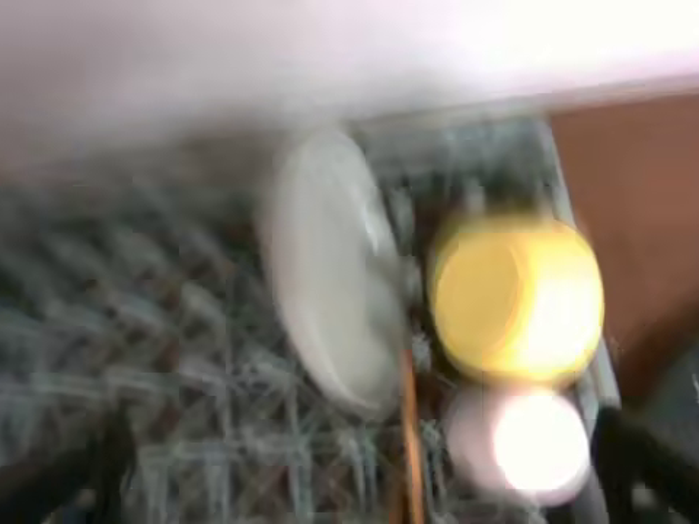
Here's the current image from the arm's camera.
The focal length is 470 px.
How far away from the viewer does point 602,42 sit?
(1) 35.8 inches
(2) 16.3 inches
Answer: 2
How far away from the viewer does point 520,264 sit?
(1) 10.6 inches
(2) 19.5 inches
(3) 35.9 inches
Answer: 1
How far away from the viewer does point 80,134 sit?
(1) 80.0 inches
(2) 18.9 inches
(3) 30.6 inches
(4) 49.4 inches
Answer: 2
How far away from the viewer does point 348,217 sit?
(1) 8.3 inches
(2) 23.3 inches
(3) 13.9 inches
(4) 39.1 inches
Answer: 3
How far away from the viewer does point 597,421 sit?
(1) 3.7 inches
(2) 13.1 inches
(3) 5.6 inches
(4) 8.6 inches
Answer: 1
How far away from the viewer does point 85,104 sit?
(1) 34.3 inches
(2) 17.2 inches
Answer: 2
